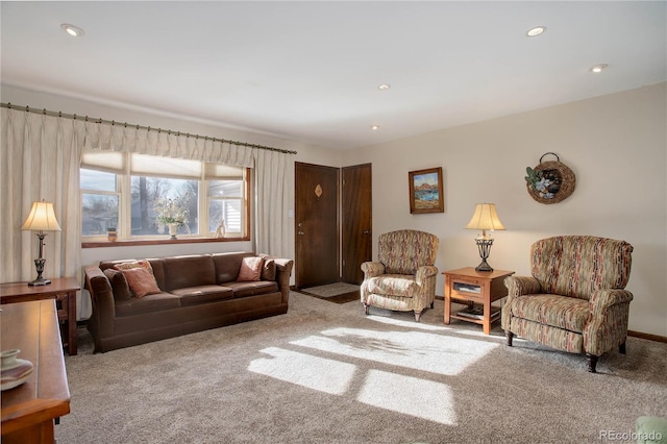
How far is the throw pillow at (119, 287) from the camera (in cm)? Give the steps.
Opposite edges: (111, 268), (125, 301)
Real span ≈ 32.5 cm
Span in the image = sqrt((125 - 111)^2 + (301 - 268)^2) = 36 px
Focal length ≈ 360 px
Distance from the camera = focal length * real span / span in the image = 360 * 32.5 / 36 = 325.0 cm
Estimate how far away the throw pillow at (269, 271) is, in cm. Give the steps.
Opposite edges: (269, 258), (268, 281)
Real span ≈ 28.0 cm
Span in the image = sqrt((269 - 268)^2 + (281 - 258)^2) = 23 px
Distance from the camera = focal length * real span / span in the image = 360 * 28.0 / 23 = 438.3 cm
